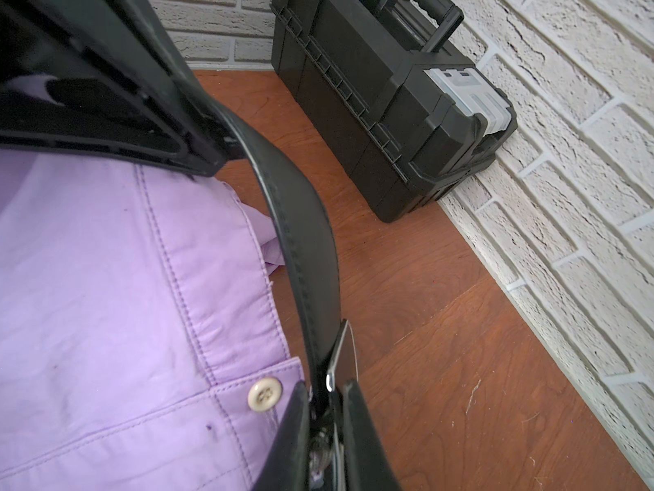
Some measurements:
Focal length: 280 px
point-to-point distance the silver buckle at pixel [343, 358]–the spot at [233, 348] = 0.043 m.
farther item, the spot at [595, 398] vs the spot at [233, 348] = The spot at [595, 398].
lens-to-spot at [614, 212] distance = 0.356 m.
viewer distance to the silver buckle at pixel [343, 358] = 0.091 m.
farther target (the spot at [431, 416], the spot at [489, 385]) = The spot at [489, 385].
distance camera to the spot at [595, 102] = 0.337 m.
